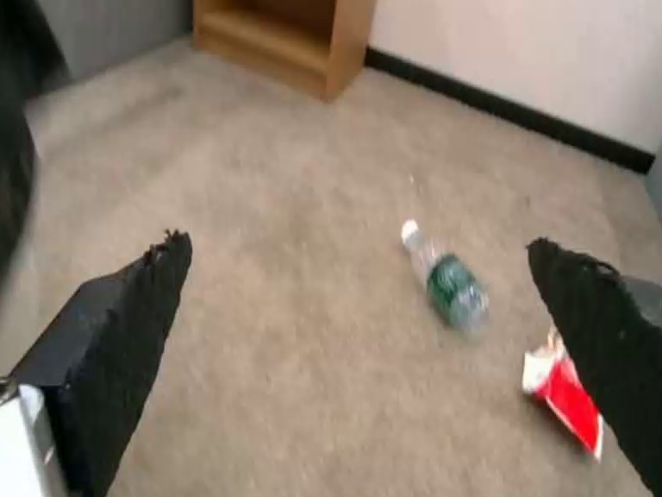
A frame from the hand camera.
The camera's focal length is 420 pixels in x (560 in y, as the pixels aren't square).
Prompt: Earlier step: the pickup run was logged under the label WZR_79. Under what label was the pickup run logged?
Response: WZR_79

Prompt: What is the distance between the camera and the point at (245, 66) in meters? Return JSON.
Response: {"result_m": 1.099}

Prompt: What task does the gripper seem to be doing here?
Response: It seems to be getting ready to pick up litter from the floor.

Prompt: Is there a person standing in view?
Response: No, nobody is in view.

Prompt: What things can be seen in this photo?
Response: A plastic bottle, a red and white wrapper, a wooden piece of furniture, carpet, a wall with a dark baseboard, and black gripper fingers.

